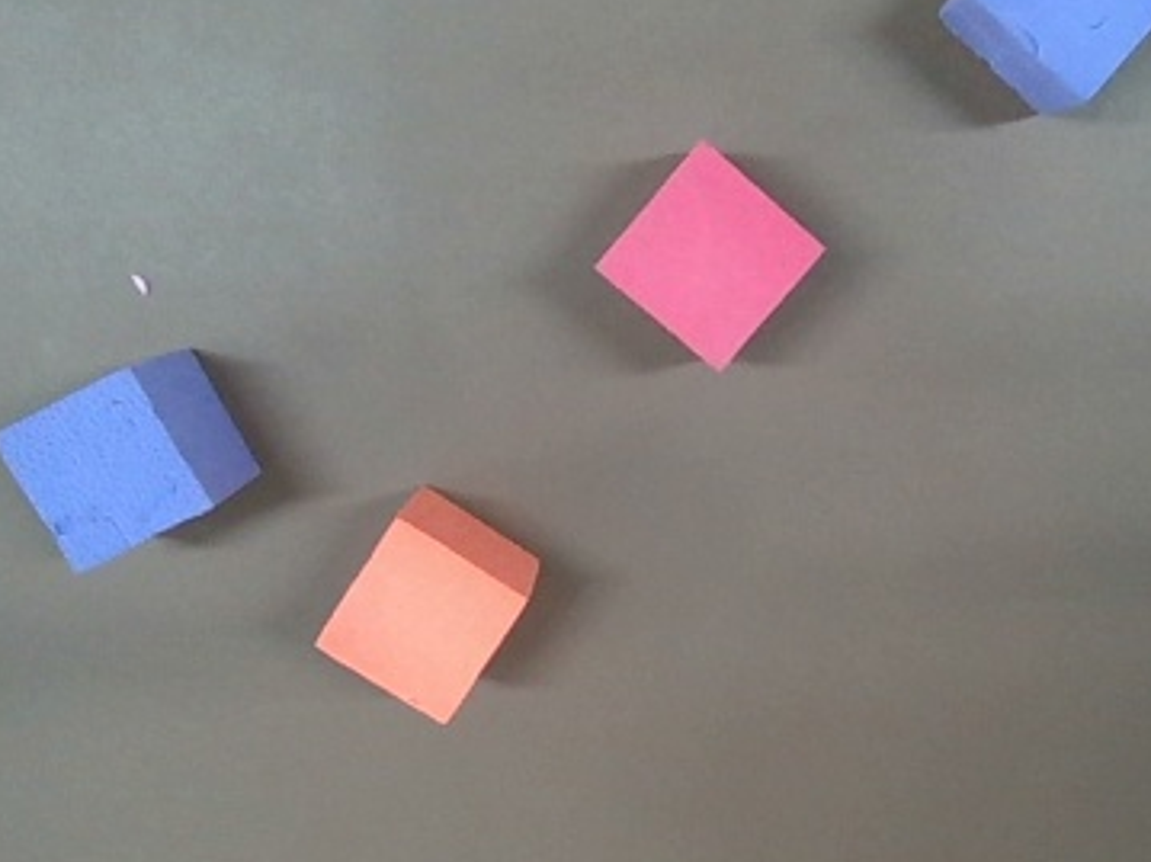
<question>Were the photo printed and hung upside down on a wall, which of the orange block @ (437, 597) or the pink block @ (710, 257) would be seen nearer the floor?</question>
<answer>the pink block</answer>
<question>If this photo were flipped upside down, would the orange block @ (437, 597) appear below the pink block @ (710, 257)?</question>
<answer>no</answer>
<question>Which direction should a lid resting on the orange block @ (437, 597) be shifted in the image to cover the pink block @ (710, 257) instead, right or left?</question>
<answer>right</answer>
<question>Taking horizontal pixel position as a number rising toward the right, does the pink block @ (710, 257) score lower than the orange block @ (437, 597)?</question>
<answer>no</answer>
